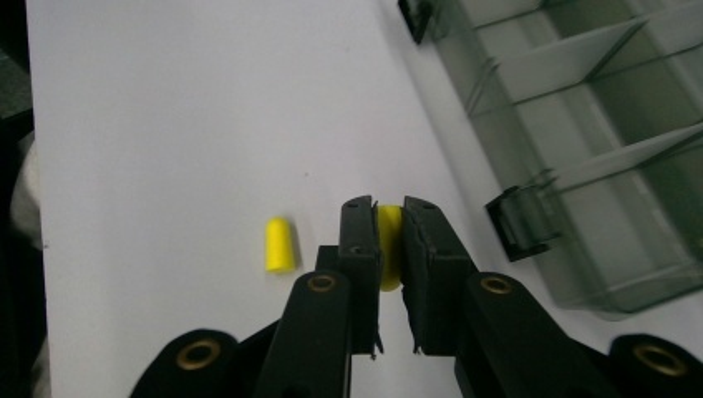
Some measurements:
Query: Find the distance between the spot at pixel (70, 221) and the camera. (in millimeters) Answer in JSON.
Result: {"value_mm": 177}
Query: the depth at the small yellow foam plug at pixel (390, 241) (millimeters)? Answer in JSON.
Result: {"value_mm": 91}
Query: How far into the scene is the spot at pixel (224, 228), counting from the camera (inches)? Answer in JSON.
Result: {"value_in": 6.7}
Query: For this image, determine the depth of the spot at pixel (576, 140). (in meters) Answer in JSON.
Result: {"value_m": 0.170}
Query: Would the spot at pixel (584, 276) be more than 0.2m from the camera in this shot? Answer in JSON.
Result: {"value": false}
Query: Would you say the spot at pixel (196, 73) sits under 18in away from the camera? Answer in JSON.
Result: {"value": true}
